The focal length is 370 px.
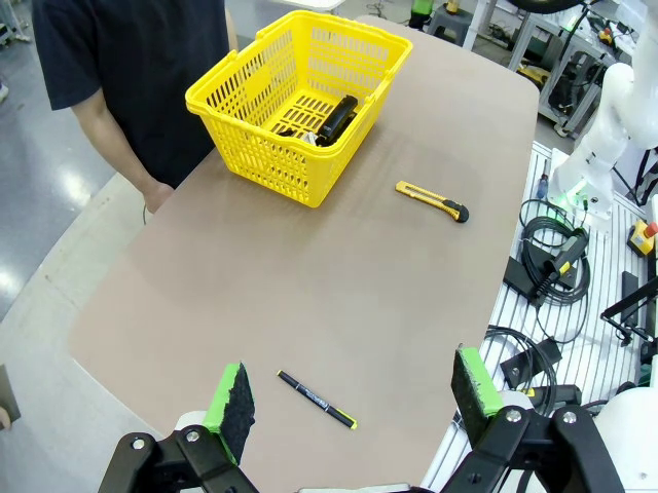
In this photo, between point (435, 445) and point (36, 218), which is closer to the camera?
point (435, 445)

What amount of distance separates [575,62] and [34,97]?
412.7 centimetres

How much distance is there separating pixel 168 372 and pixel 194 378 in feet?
0.142

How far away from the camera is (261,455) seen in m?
0.453

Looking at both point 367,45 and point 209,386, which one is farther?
point 367,45

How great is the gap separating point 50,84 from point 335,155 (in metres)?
0.529

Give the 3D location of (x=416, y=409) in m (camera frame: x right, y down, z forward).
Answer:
(0.129, 0.231, 0.495)

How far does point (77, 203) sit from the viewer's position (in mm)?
1657

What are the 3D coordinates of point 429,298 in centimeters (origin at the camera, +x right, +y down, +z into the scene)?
(16.3, 7.8, 57.7)

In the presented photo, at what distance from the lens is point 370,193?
2.180ft

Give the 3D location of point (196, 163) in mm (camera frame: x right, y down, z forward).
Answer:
(-304, -200, 819)

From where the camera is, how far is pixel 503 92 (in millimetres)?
860

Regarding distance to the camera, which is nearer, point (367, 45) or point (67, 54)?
point (67, 54)

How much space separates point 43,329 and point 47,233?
529mm

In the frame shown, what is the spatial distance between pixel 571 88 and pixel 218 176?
2494 millimetres

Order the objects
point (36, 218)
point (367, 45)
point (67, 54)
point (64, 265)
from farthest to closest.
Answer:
point (36, 218) > point (64, 265) > point (367, 45) > point (67, 54)

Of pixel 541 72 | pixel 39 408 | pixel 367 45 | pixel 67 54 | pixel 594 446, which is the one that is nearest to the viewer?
pixel 594 446

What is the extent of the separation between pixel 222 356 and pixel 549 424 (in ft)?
1.611

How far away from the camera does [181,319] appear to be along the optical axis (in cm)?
53.5

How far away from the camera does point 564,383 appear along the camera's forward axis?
2.134 feet

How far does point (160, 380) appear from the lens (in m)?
0.490

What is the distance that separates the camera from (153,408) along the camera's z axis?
1.541ft

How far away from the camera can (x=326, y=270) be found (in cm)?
58.9
